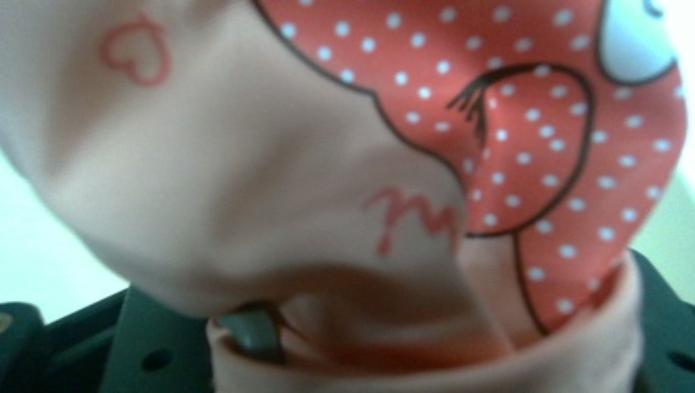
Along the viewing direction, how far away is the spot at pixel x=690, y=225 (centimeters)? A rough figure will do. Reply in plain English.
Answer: From the lens, the spot at pixel x=690, y=225 is about 23 cm away.
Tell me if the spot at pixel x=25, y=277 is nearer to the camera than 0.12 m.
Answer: No
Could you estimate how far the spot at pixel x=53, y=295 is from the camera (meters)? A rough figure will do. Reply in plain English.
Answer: The range from the camera to the spot at pixel x=53, y=295 is 0.23 m.
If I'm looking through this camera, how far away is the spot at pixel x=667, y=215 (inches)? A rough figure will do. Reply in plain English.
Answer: From the viewpoint of this photo, the spot at pixel x=667, y=215 is 9 in away.
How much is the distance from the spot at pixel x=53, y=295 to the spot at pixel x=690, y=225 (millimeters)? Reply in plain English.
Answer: Between the spot at pixel x=53, y=295 and the spot at pixel x=690, y=225, the distance is 418 mm.
